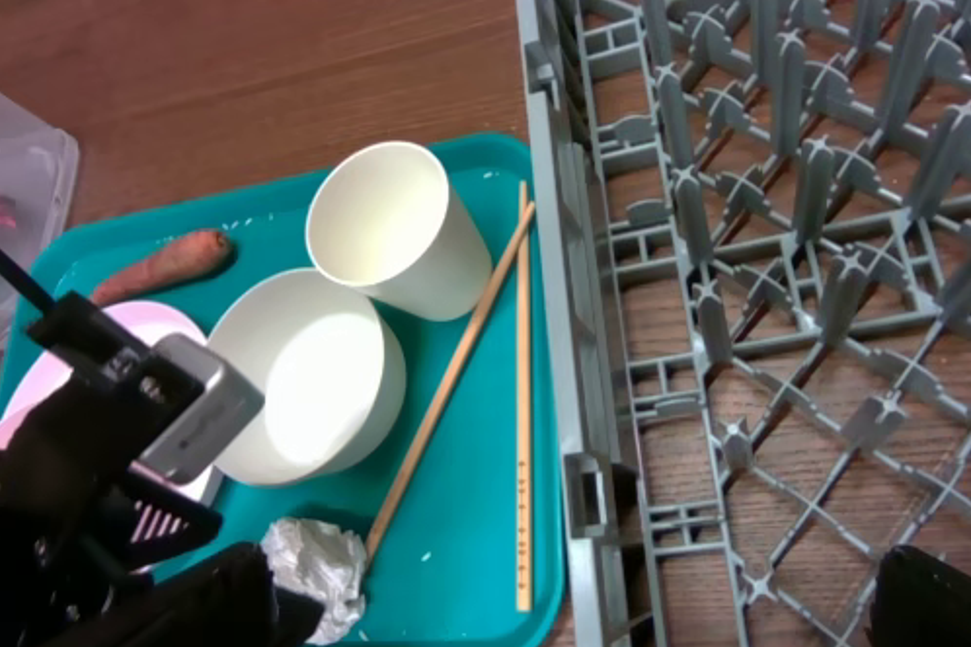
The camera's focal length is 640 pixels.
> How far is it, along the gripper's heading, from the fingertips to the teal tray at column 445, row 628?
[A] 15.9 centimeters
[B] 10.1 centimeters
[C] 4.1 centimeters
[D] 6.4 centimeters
A
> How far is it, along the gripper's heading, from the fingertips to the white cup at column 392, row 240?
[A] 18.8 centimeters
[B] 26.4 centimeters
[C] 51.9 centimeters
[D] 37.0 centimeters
B
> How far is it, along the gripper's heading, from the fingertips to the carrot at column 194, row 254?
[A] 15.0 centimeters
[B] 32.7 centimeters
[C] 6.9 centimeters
B
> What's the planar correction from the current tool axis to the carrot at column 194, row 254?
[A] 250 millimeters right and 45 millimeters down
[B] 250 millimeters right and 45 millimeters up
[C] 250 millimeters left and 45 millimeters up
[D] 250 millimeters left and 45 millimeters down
D
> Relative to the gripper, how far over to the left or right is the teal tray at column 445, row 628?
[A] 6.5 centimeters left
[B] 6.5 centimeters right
A
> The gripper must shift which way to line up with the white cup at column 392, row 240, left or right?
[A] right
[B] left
B
